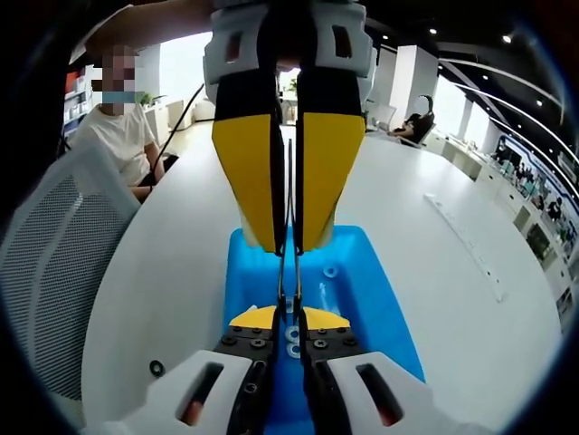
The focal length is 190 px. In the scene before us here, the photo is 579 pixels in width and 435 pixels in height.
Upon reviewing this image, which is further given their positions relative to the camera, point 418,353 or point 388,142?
point 388,142

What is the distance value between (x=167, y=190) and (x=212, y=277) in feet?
0.688

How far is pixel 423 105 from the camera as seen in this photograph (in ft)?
5.264

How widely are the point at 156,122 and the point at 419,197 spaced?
130.76 inches

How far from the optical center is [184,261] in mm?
186

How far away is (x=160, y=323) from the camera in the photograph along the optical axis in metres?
0.127

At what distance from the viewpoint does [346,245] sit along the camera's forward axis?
0.591 ft

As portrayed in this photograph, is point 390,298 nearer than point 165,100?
Yes

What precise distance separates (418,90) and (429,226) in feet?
13.331

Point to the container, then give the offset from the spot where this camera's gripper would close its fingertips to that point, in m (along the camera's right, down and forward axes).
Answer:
(384, 304), offset (0.067, 0.002, 0.001)

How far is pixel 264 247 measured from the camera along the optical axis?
63 millimetres

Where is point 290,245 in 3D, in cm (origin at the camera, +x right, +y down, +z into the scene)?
(-0.2, 2.2, 17.5)

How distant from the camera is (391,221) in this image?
27.6 cm

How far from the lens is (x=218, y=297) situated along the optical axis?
161 mm

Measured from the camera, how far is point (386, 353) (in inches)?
4.28

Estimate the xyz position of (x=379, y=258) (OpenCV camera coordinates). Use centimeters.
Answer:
(10.7, 4.6, 21.7)

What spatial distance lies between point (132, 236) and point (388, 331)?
31.4cm

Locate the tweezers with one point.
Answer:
(297, 253)

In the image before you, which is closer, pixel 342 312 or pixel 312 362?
pixel 312 362
